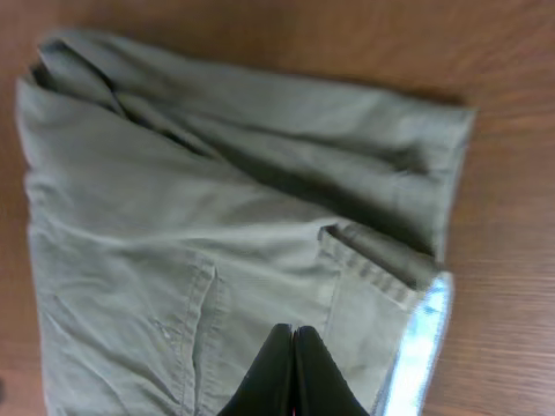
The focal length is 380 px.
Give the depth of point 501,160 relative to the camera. 16.4 centimetres.
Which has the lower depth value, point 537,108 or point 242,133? Point 537,108.
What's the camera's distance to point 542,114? 15.4 centimetres.
